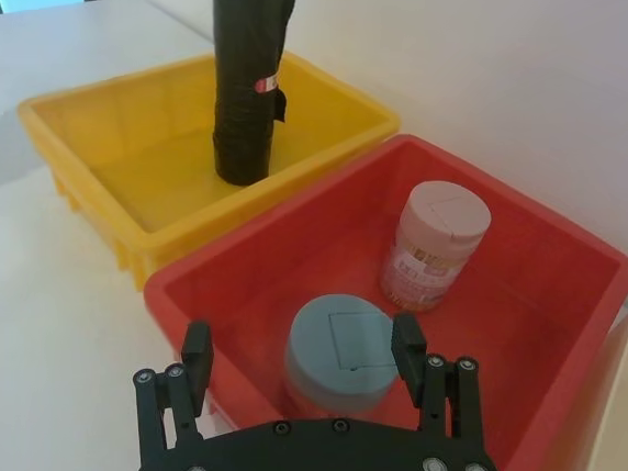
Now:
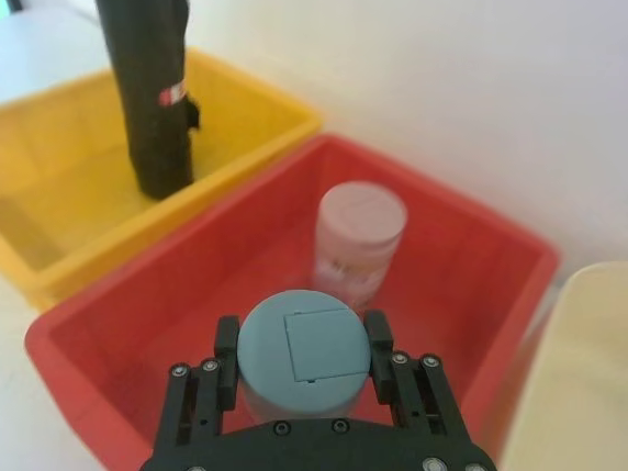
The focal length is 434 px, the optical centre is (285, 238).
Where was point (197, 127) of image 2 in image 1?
[281, 119]
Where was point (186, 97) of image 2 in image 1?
[276, 89]
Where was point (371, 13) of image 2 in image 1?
[459, 23]
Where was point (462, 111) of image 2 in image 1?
[540, 123]
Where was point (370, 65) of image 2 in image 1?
[450, 73]
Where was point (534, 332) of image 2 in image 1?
[609, 337]
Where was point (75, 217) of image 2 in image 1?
[157, 193]
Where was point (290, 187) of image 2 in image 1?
[369, 181]
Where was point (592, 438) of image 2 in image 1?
out of view
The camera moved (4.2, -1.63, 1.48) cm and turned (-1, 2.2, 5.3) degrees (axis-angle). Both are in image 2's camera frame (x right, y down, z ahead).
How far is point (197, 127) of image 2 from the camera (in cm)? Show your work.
Same point in image 1: (281, 119)
Lens distortion: small
With the camera's turn undone = (281, 119) rotated by (1, -2.2, -5.3) degrees = (253, 112)
Disparity in x = 253 − 197 = 56 px
Pixels from centre = 253 − 285 = -32 px
Depth = (focal length × move right − pixels from centre × move ahead) ÷ disparity = (434 × 4.2 − (-32) × 1.48) ÷ 56 = (1822.8 − (-47.36)) ÷ 56 = 1870.16 ÷ 56 = 33.4 cm
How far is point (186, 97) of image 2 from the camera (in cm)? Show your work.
Same point in image 1: (276, 89)
Lens distortion: small
With the camera's turn undone = (276, 89) rotated by (1, -2.2, -5.3) degrees = (245, 82)
Disparity in x = 245 − 186 = 59 px
Pixels from centre = 245 − 285 = -40 px
Depth = (focal length × move right − pixels from centre × move ahead) ÷ disparity = (434 × 4.2 − (-40) × 1.48) ÷ 59 = (1822.8 − (-59.2)) ÷ 59 = 1882 ÷ 59 = 31.9 cm
